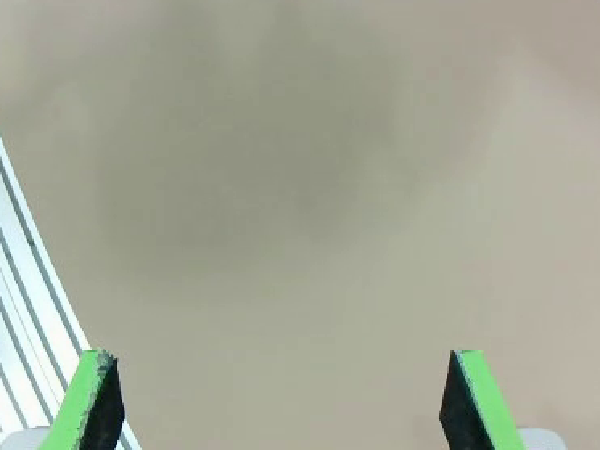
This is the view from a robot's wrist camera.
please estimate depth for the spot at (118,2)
20.1 inches
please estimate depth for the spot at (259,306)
17.0 inches
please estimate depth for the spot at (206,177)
18.1 inches
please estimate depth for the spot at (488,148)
18.8 inches
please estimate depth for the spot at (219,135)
18.6 inches
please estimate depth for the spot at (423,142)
18.7 inches
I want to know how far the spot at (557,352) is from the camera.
16.9 inches
